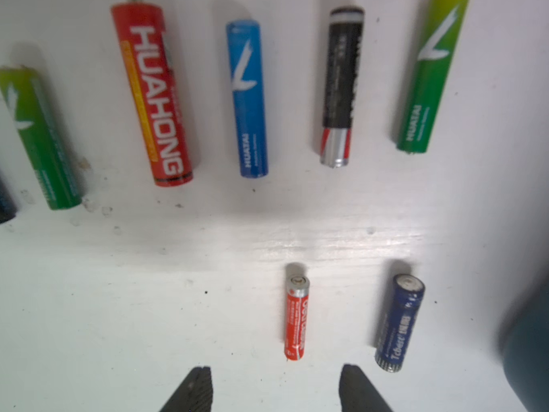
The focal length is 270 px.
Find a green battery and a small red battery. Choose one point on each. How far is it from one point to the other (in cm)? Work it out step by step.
Green battery: pixel (20, 83), depth ~ 8.0 cm
Small red battery: pixel (138, 18), depth ~ 7.2 cm
Offset in the image plane ~ 4.1 cm
Depth offset = 8.0 - 7.2 = 0.8 cm
Straight-line distance = sqrt(offset in the image plane**2 + depth offset**2) = sqrt(4.1**2 + 0.8**2) = 4.2 cm
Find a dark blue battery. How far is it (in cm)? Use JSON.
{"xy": [243, 32], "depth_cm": 7.6}
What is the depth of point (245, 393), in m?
0.159
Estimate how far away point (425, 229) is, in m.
0.116
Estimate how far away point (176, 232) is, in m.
0.112
